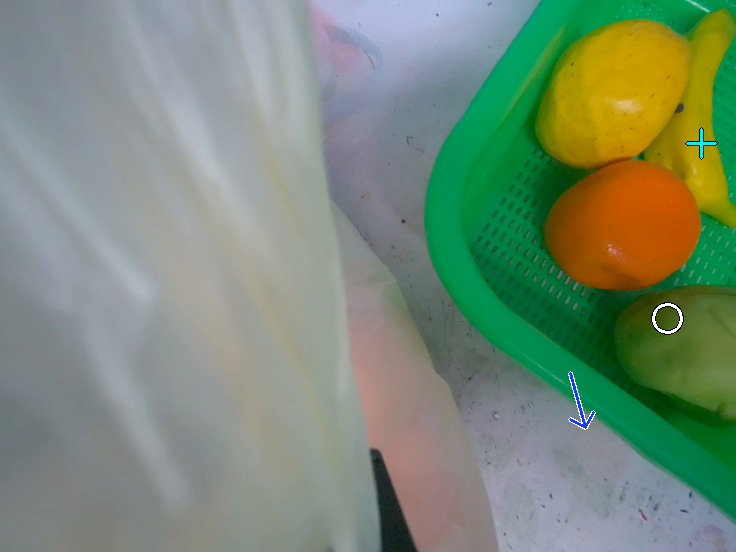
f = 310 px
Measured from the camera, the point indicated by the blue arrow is 21.6 cm away.
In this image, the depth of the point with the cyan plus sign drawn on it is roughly 21.7 cm.
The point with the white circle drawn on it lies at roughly 18.1 cm from the camera.
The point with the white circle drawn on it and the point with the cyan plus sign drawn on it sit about 12.1 cm from each other.
